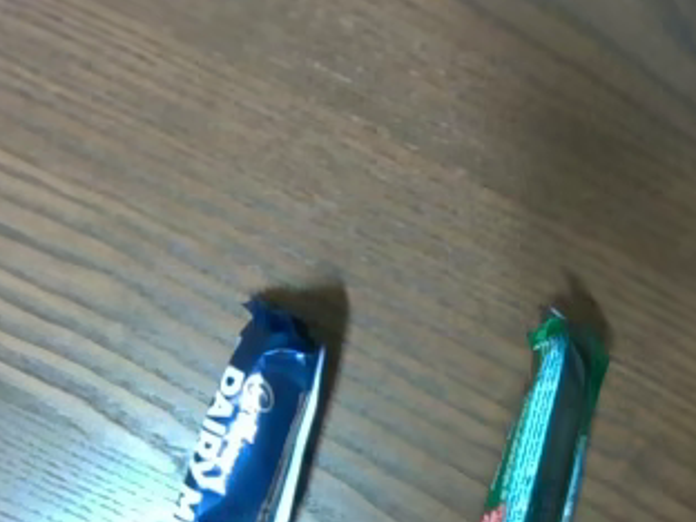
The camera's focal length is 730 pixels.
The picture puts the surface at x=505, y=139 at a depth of 0.268 metres.
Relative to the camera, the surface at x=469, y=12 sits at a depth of 0.273 metres.
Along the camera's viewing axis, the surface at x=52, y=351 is 0.274 metres out.
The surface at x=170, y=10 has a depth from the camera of 0.280 metres.
